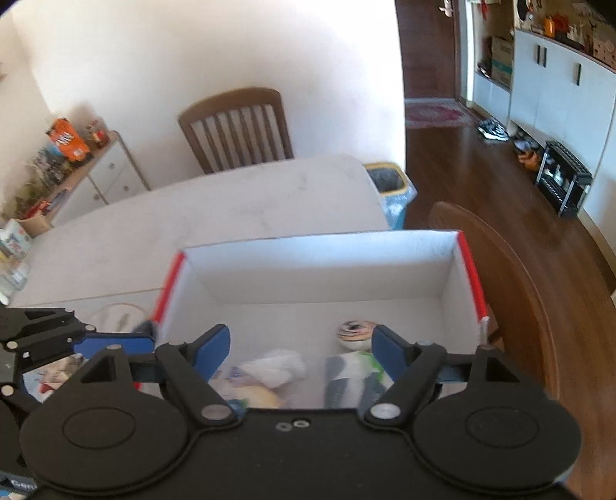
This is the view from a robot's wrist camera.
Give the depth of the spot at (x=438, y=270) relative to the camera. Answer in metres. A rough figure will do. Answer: It's about 0.27 metres away.
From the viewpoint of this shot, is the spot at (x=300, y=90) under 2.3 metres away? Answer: yes
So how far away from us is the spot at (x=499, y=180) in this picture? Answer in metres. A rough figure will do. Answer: It's 1.51 metres away.
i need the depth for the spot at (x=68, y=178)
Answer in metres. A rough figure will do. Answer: That's 0.92 metres.
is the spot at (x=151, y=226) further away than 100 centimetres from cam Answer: no
